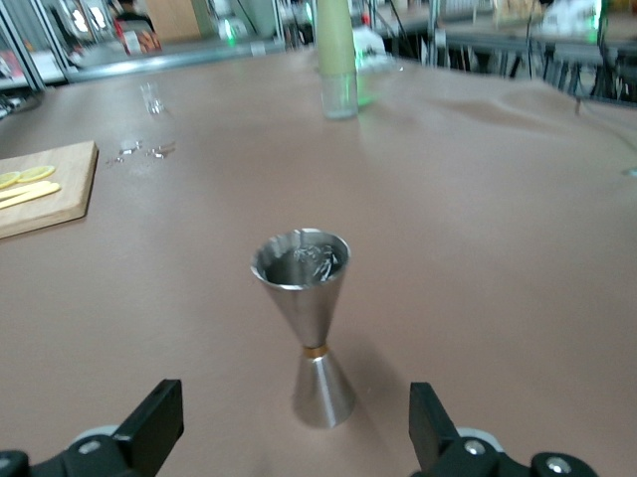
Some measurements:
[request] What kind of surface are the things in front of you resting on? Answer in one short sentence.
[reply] They are resting on a broad, smooth, brownish-pink tabletop.
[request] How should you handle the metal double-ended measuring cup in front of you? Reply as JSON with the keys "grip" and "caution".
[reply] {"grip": "close gently around the narrow middle or just below it", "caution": "keep it upright, as the top cup may hold liquid or ice"}
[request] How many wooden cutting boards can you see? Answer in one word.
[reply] One
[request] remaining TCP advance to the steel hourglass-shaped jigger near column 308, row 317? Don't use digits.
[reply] Three centimetres
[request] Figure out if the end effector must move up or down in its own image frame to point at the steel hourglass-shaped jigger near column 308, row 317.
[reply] Up
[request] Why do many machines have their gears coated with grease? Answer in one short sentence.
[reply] Grease reduces friction and wear between the gear teeth.
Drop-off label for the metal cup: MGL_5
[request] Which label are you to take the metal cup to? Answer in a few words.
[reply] The label MGL_5.
